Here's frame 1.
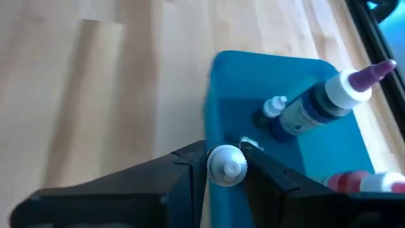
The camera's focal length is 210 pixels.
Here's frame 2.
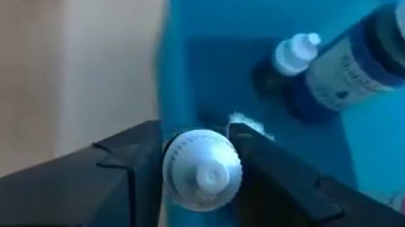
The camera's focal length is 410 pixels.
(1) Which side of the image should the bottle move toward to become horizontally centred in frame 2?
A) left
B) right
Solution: A) left
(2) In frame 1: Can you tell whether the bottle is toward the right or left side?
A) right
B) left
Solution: A) right
